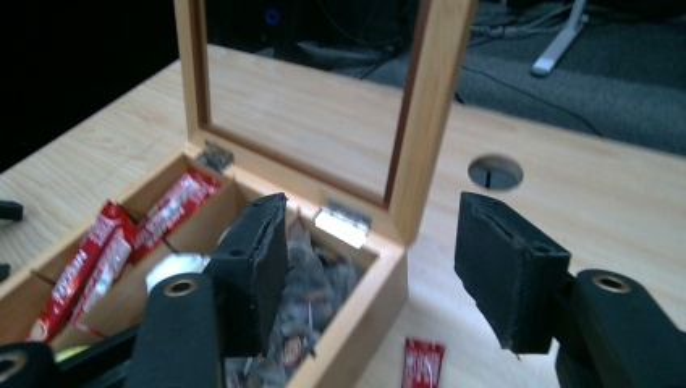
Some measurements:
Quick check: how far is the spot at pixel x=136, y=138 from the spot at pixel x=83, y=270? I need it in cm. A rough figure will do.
About 27 centimeters.

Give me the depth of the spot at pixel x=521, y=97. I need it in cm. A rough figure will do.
Roughly 137 centimeters from the viewpoint.

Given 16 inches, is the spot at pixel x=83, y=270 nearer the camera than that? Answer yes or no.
Yes

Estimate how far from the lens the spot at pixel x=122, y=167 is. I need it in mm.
About 433 millimeters.

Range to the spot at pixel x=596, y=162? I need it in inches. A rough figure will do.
I'd say 13 inches.

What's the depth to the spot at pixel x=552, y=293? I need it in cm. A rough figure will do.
It's 7 centimeters away.

